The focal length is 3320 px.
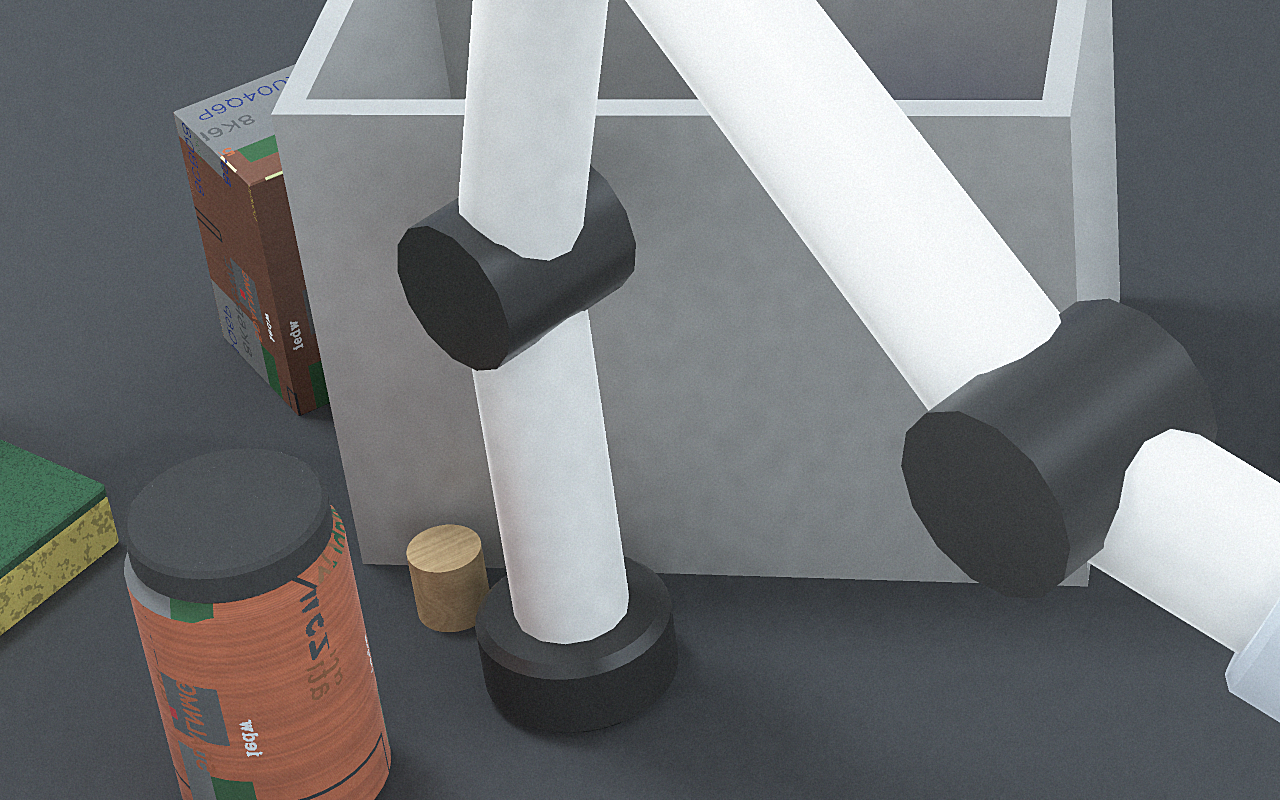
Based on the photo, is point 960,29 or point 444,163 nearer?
point 444,163

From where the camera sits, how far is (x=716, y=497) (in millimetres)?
1327

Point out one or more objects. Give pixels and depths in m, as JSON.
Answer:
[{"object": "cylinder", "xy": [447, 576], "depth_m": 1.324}]

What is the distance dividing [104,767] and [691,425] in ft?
0.872

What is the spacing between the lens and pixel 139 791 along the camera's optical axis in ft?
4.214

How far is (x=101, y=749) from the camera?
130.7 centimetres

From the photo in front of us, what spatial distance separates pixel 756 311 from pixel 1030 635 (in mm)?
170

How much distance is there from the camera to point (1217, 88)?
1.606 meters

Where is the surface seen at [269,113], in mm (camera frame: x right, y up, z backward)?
(-161, 125, -1444)

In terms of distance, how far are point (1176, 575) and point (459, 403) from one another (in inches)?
19.35

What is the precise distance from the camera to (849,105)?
0.942 metres

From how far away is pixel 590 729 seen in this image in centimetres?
127.8

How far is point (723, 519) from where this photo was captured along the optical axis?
1.333 m

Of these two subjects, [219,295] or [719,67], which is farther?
[219,295]

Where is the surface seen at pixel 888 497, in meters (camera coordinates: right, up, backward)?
(0.098, -0.038, -1.311)

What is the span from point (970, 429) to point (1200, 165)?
0.711 meters

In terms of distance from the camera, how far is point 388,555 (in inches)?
54.22
